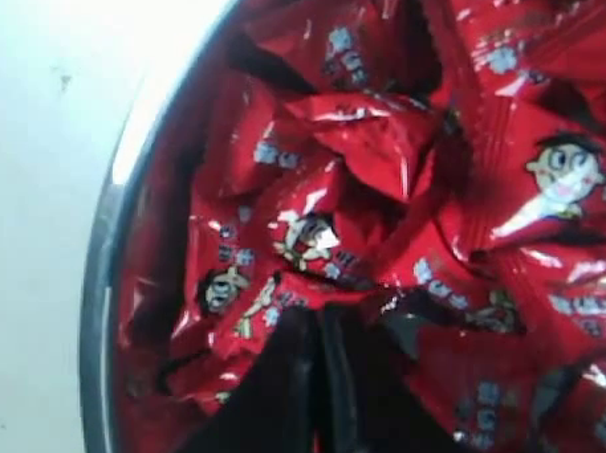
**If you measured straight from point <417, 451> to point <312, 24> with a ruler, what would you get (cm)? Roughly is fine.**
approx. 8 centimeters

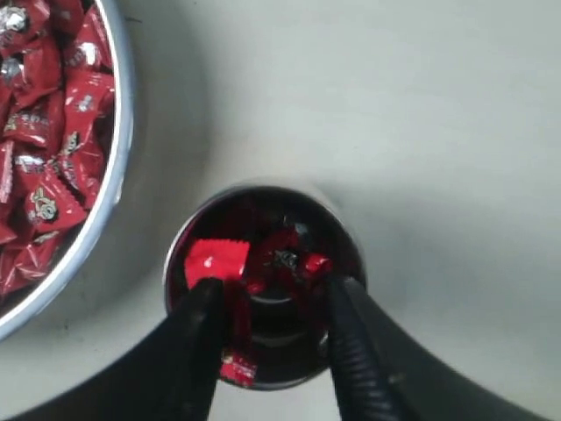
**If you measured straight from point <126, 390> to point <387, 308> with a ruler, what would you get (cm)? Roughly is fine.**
approx. 17 centimeters

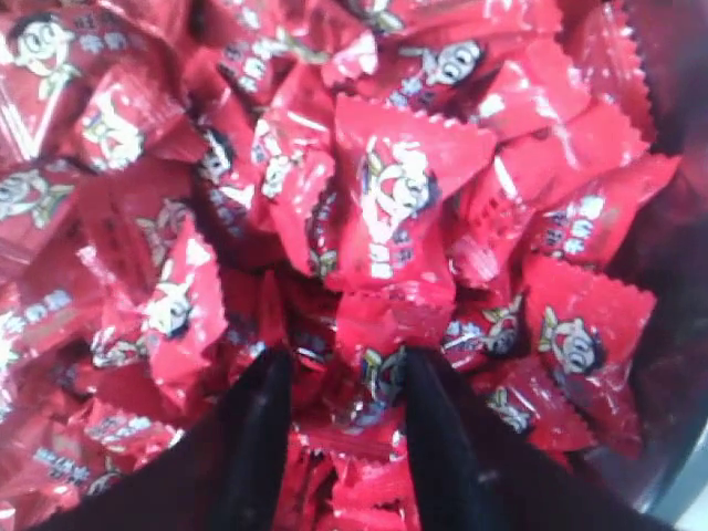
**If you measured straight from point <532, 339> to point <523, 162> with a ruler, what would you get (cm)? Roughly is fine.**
approx. 4 centimeters

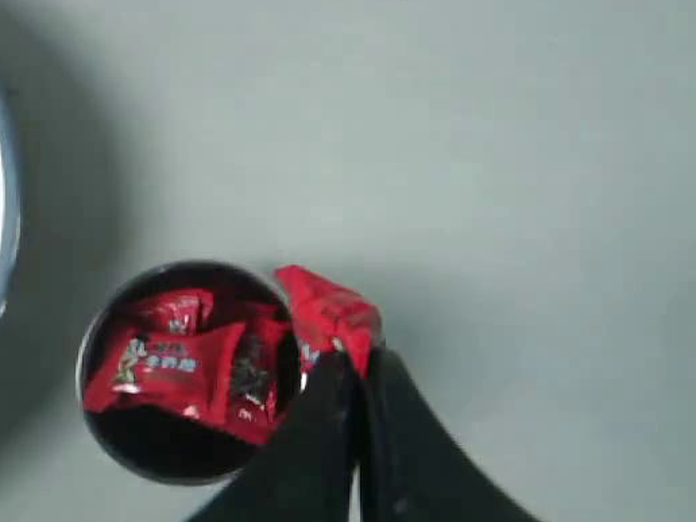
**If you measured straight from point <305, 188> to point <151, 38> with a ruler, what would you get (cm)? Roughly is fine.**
approx. 9 centimeters

